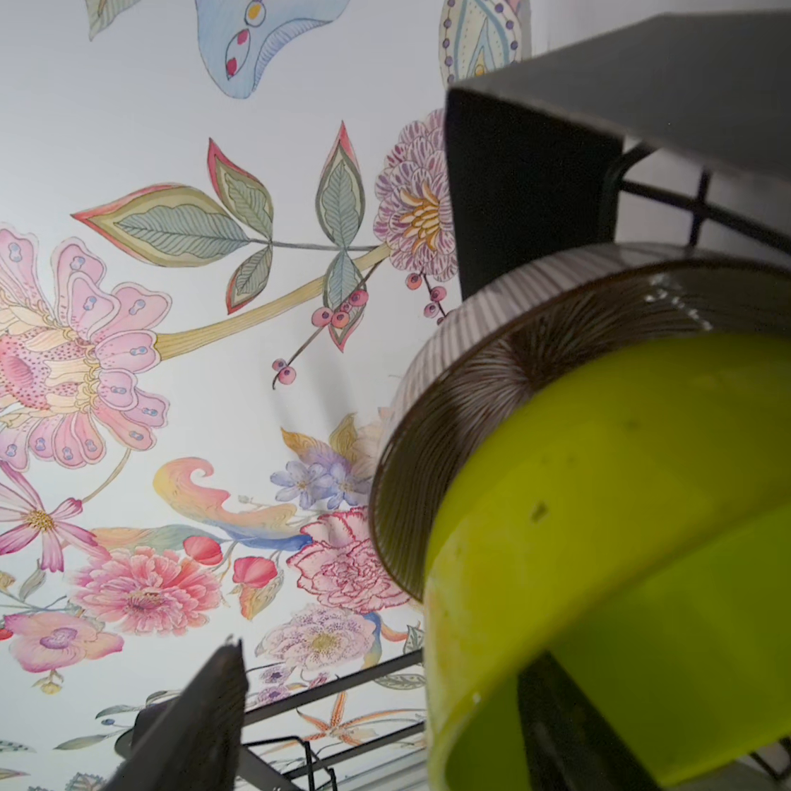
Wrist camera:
Q: Figure out whether the yellow bowl at x=640, y=519 lies left or right of the hand.
1) right
2) left
A: 1
